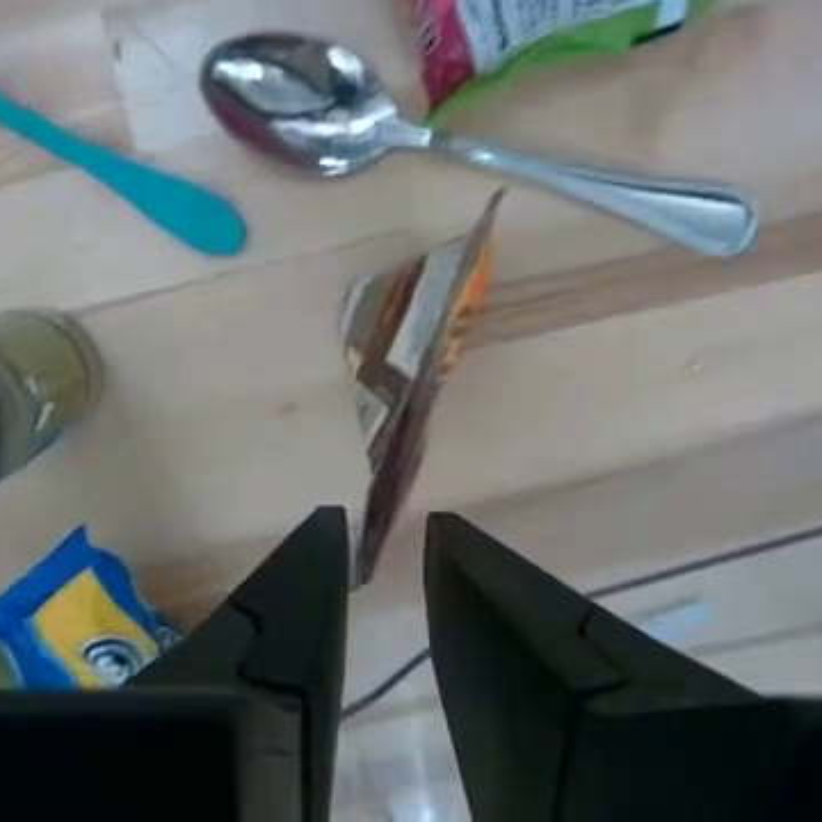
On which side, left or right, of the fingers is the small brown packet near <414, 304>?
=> Right
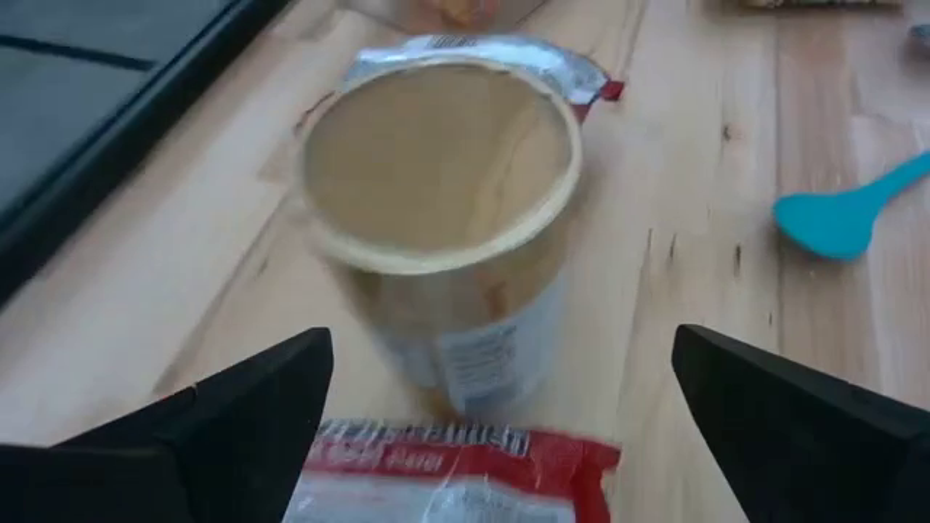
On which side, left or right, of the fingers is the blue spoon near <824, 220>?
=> Right
